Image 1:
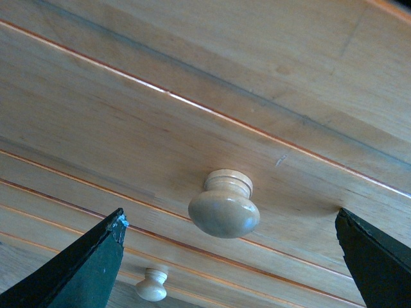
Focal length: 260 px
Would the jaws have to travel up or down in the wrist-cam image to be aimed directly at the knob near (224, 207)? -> up
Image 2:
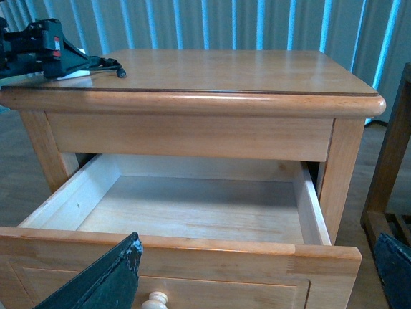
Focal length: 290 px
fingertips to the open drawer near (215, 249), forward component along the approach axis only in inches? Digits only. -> 4.1
